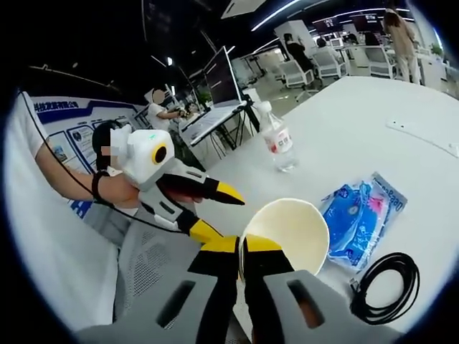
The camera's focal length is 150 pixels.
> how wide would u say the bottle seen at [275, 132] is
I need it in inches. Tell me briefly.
Around 2.2 inches across.
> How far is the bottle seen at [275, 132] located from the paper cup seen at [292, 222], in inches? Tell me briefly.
roughly 8.9 inches
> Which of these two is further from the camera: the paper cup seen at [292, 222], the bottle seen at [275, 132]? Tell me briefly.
Probably the bottle.
